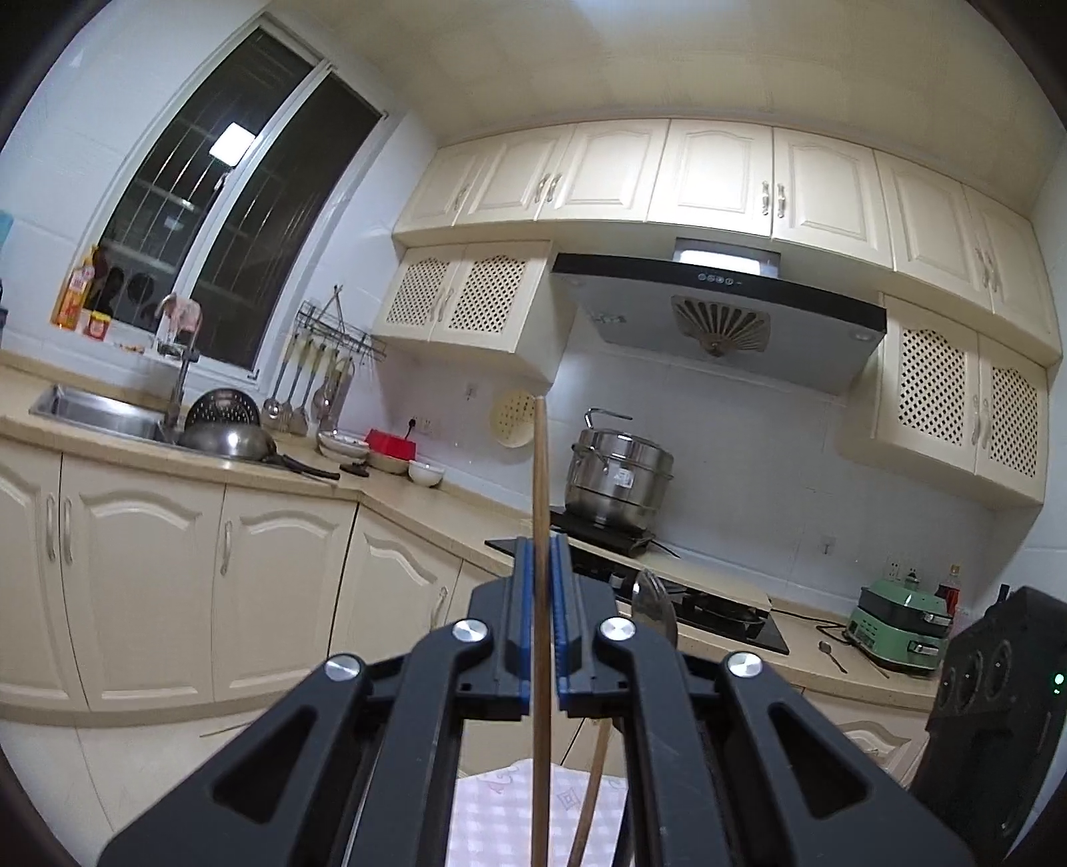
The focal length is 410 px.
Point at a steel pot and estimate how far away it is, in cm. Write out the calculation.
Pixel: (620, 473)
Edge pixels: (573, 453), (665, 492)
Size in pixels = sqrt((665 - 573)**2 + (492 - 453)**2) = 100 px
Actual size ~ 27.3 cm
Distance = focal length * actual size / size in pixels = 410 * 27.3 / 100 = 111.9 cm
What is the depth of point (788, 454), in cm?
115.4
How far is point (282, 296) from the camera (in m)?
1.287
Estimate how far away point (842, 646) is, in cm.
74.3
